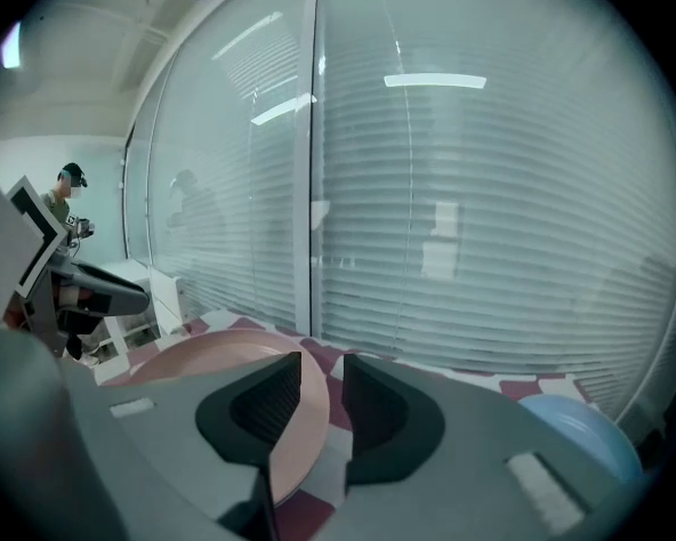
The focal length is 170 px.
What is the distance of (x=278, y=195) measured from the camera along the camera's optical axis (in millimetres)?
307

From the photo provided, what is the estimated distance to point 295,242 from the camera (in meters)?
0.291

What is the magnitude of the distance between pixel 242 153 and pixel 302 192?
8.12 inches

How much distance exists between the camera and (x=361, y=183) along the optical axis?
25.3 centimetres

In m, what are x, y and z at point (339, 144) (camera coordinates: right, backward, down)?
(0.005, -0.247, -0.206)

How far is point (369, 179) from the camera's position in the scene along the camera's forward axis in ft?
0.812

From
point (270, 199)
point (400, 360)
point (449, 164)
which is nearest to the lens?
point (449, 164)

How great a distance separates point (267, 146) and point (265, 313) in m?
0.374

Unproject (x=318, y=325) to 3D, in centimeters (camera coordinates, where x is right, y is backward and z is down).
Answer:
(-4.0, -33.6, 11.2)

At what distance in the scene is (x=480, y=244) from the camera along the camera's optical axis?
0.686 feet

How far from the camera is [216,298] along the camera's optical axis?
1.555 feet

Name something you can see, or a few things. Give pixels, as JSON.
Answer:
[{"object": "person", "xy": [71, 182]}]

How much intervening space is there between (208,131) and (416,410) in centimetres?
65.2

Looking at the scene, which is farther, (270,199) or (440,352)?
(270,199)

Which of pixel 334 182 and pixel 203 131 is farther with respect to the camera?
pixel 203 131

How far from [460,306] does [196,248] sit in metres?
0.690

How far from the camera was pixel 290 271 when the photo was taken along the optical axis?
1.121 feet

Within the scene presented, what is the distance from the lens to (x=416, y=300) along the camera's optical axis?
0.265 meters
